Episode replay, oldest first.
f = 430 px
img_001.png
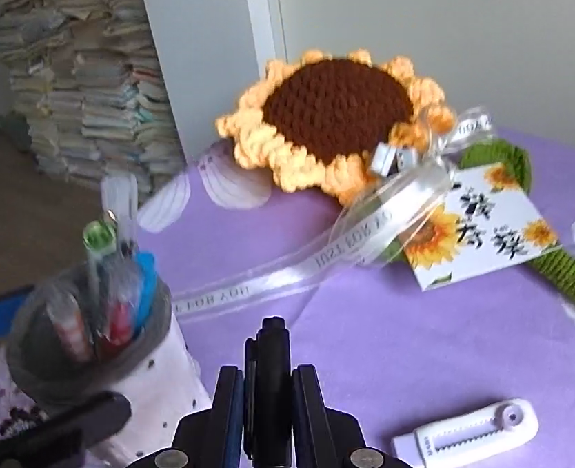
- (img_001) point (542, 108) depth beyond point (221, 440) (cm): 46.7
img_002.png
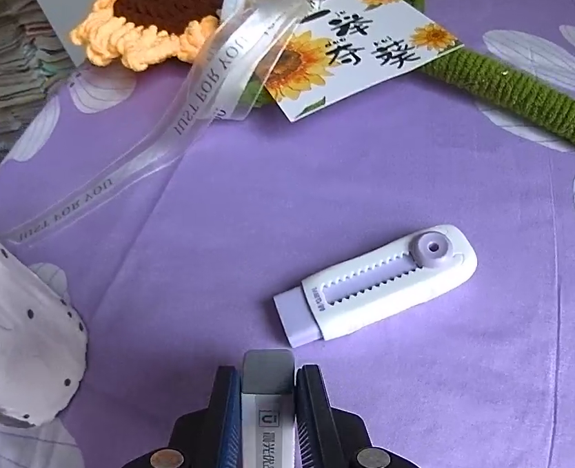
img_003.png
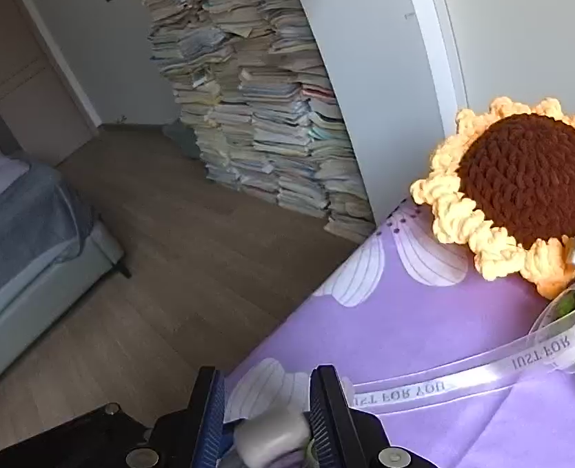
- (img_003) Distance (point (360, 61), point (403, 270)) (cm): 48.4
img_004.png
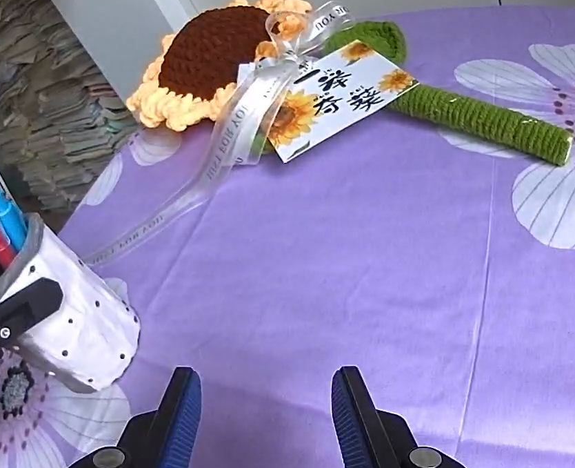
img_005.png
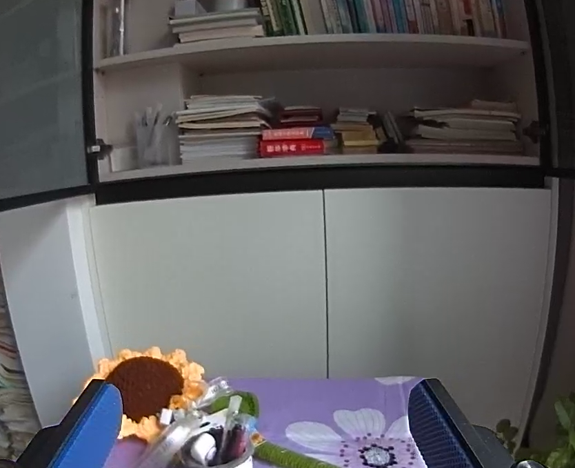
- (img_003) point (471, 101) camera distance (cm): 66.3
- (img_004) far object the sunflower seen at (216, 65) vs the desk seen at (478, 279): sunflower
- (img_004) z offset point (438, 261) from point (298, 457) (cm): 4.1
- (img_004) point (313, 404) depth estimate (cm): 18.2
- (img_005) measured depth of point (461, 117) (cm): 92.3
